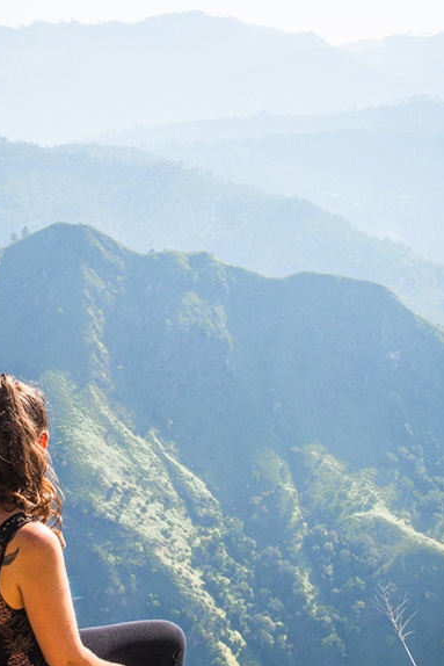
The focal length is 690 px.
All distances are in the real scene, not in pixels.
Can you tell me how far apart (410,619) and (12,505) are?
245 feet

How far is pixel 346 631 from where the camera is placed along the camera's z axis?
7420cm

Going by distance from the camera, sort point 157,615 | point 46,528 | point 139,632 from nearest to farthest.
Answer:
point 46,528 → point 139,632 → point 157,615

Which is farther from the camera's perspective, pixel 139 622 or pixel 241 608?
pixel 241 608

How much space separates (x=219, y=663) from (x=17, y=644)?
232 feet

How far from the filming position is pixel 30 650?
8.74 ft

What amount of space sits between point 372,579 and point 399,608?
11.3 metres

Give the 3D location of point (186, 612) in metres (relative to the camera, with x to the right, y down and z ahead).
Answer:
(-3.89, 30.50, 71.94)

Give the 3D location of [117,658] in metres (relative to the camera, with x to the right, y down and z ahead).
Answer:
(-0.55, 1.72, 3.44)

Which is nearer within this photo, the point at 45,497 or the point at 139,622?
the point at 45,497

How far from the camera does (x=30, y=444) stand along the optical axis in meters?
2.71

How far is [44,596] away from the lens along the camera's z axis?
2.54 m

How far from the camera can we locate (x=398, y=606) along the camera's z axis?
68.1 meters

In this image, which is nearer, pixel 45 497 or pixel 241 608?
pixel 45 497

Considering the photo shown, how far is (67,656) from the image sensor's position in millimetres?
2683

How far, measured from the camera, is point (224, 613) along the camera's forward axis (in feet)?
242

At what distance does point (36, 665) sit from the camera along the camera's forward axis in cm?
269

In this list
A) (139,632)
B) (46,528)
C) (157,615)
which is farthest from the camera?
(157,615)

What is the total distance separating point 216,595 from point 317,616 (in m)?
11.7

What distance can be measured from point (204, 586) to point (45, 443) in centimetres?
7999

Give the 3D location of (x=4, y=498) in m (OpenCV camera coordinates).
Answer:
(-0.86, 0.66, 2.63)

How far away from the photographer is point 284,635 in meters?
74.4

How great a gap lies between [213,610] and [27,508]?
75.9m
